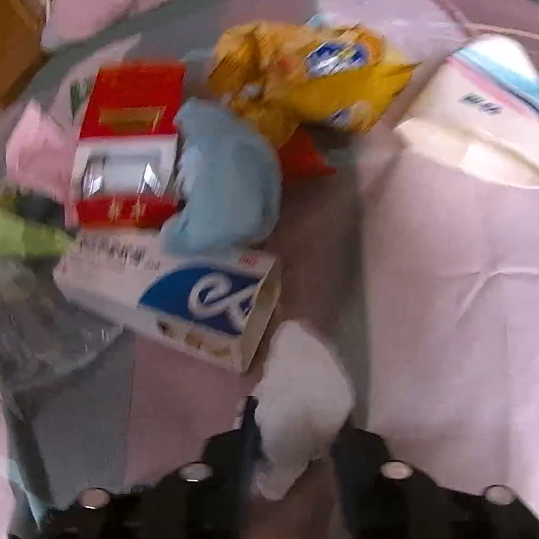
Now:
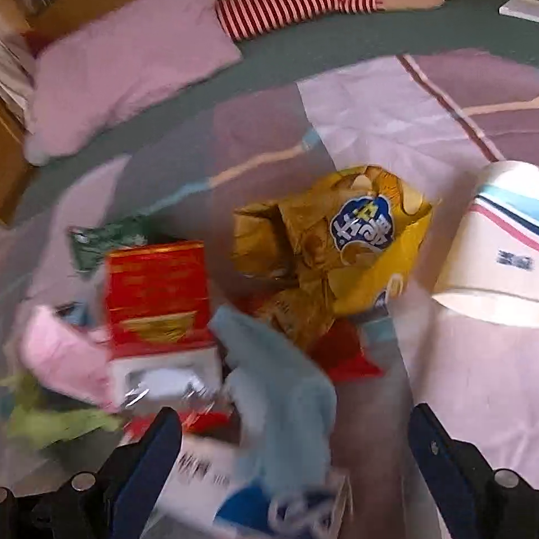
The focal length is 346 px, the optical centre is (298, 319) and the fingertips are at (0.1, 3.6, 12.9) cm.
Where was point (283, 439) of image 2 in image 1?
[210, 191]
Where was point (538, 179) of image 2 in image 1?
[519, 58]
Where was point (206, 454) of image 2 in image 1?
[144, 243]
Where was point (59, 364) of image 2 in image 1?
[34, 158]
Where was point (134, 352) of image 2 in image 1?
[99, 139]
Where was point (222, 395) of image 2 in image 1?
[173, 186]
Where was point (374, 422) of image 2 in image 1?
[319, 223]
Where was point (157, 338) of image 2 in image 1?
[123, 128]
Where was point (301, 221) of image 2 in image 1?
[276, 44]
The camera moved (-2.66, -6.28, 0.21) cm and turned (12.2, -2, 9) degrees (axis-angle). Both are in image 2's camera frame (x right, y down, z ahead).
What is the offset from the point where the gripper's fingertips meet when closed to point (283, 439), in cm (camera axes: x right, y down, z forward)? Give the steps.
Match in image 1: (210, 191)
Lens distortion: noticeable, but triangulation still works here
With the camera's turn undone = (210, 191) rotated by (-12.2, 2, -9) degrees = (214, 283)
Disparity in y = 283 − 439 = -156 px
Pixels from centre = 283 − 319 = -36 px
Depth = (focal length × move down − pixels from centre × move ahead) ÷ disparity = (346 × (-6.28) − (-36) × 0.21) ÷ (-156) = (-2172.88 − (-7.56)) ÷ (-156) = -2165.32 ÷ (-156) = 13.9 cm
Right of the camera ≈ -0.6 cm
Down from the camera ≈ 5.0 cm
Offset = (right, down, depth) − fingertips = (-0.6, 5.0, 13.9) − (0.1, 3.6, 12.9) = (-0.7, 1.4, 1.0) cm
Would closing now pinch that exact spot? maybe
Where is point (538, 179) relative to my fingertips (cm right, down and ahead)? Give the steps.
Match in image 1: (519, 58)
Lens distortion: noticeable, but triangulation still works here
With the camera's turn undone = (519, 58) rotated by (-12.2, 2, -9) degrees = (472, 128)
Disparity in x = 472 − 538 = -66 px
Pixels from centre = 472 − 298 = 174 px
Depth = (focal length × move right − pixels from centre × move ahead) ÷ disparity = (346 × (-2.66) − 174 × 0.21) ÷ (-66) = (-920.36 − 36.54) ÷ (-66) = -956.9 ÷ (-66) = 14.5 cm
Right of the camera ≈ 13.3 cm
Down from the camera ≈ -7.7 cm
Offset = (right, down, depth) − fingertips = (13.3, -7.7, 14.5) − (0.1, 3.6, 12.9) = (13.2, -11.3, 1.6) cm
Would closing now pinch that exact spot? no
